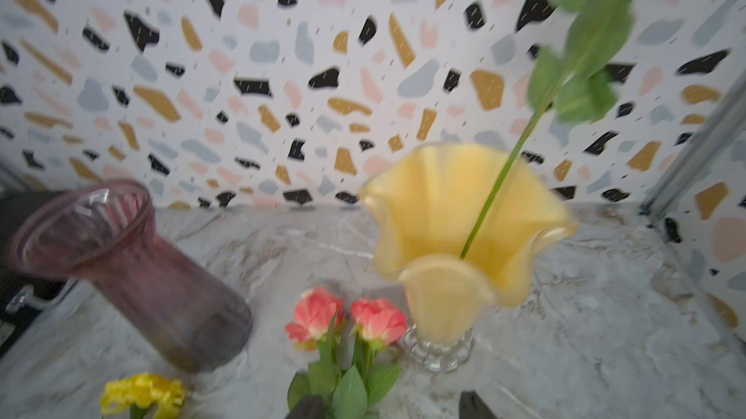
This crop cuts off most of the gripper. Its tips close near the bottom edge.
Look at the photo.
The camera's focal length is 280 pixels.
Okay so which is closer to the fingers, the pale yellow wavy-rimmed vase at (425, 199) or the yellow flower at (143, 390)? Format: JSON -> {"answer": "pale yellow wavy-rimmed vase"}
